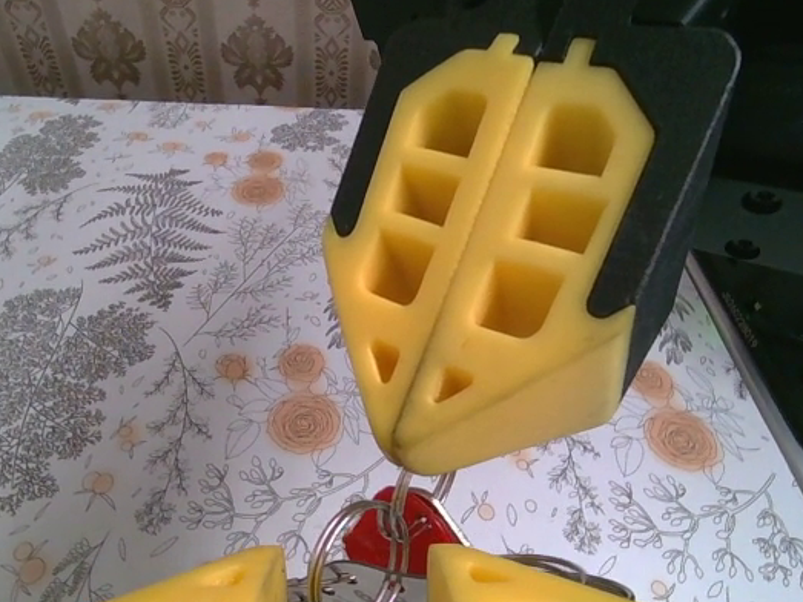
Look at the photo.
| the red key @ (366, 544) forward offset from fingertips along the gripper's pointing direction | 4 cm. |
